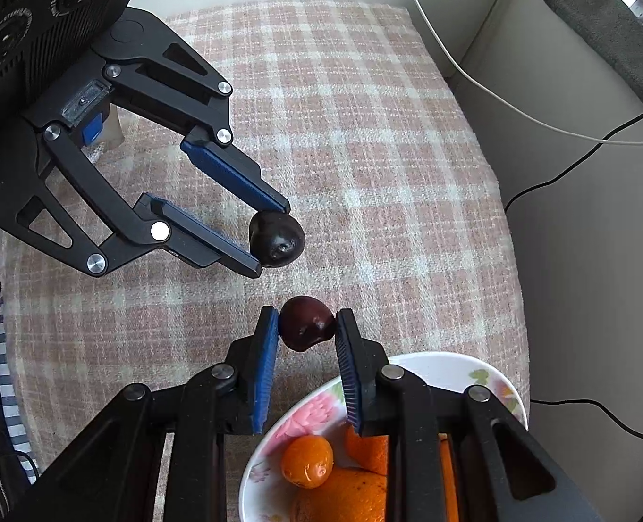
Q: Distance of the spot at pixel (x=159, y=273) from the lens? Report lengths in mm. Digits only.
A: 159
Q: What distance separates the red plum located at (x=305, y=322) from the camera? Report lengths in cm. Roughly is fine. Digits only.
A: 11
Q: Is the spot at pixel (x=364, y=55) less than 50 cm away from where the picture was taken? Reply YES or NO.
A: YES
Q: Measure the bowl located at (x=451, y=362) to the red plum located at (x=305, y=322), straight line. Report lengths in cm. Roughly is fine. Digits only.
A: 8
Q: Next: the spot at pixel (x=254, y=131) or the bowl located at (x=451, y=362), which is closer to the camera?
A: bowl located at (x=451, y=362)
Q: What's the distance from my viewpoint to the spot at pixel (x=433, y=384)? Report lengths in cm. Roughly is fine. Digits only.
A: 14
